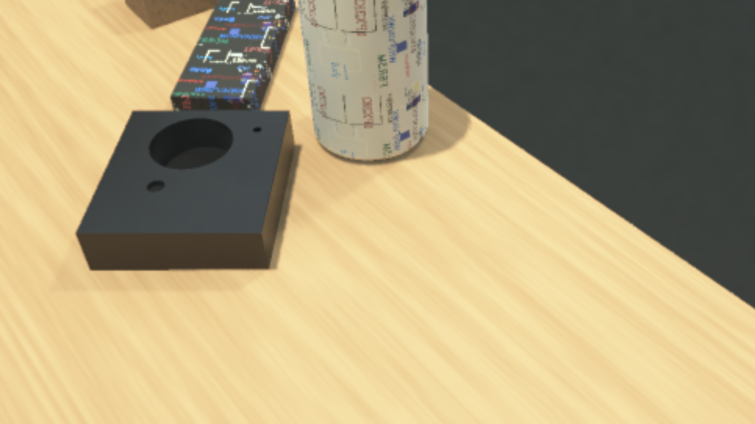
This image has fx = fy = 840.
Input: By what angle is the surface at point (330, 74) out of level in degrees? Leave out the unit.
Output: 90
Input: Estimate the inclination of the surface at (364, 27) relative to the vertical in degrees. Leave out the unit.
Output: 0
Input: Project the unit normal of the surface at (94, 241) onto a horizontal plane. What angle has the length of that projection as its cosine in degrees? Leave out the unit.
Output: 1
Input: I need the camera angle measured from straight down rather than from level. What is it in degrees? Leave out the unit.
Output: 47
